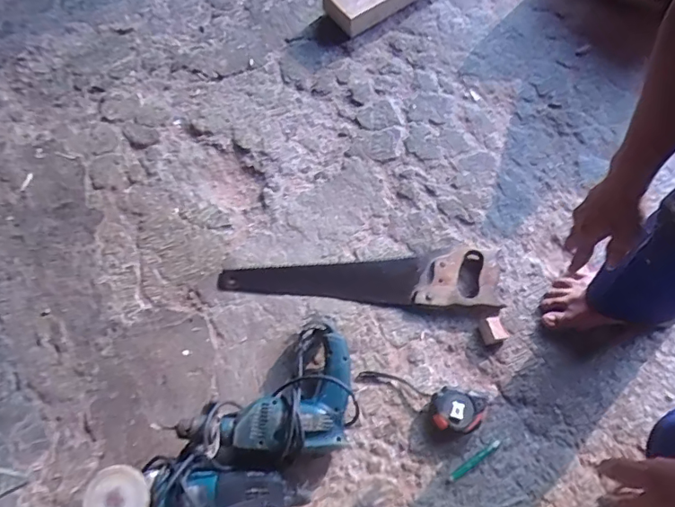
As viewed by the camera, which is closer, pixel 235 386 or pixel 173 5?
pixel 235 386

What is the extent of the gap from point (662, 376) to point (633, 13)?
0.811m

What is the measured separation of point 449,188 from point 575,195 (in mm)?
249

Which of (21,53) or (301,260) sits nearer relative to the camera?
(301,260)

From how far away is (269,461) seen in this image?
2.489 ft

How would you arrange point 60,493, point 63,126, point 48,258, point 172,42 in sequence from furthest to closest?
1. point 172,42
2. point 63,126
3. point 48,258
4. point 60,493

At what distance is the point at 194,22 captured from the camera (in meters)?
1.256

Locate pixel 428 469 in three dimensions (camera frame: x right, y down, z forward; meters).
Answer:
(0.146, 0.346, 0.813)

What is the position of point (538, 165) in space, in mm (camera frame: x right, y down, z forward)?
(420, -183, 1060)

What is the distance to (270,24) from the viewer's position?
1261mm

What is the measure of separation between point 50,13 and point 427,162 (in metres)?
0.979

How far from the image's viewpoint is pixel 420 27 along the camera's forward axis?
4.028 feet

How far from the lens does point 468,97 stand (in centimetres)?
113.8

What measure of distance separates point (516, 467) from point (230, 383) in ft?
1.612

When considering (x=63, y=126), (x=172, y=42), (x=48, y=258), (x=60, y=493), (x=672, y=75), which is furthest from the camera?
(x=172, y=42)

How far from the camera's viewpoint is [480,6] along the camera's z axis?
1.253 meters

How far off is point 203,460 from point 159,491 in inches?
2.95

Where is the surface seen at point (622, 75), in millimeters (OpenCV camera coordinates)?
(634, -394, 1126)

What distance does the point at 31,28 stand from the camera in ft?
3.911

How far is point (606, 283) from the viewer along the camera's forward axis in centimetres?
81.1

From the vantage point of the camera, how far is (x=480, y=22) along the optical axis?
48.64 inches

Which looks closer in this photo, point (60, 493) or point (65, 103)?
point (60, 493)

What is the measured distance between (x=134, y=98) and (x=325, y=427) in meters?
0.825
